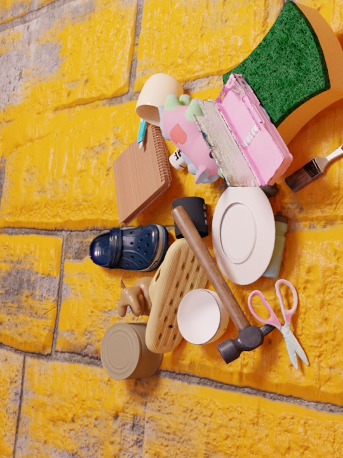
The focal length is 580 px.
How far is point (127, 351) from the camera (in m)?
1.266
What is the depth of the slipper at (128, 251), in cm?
135.2
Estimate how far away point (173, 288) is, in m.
1.206
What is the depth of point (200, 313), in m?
1.165
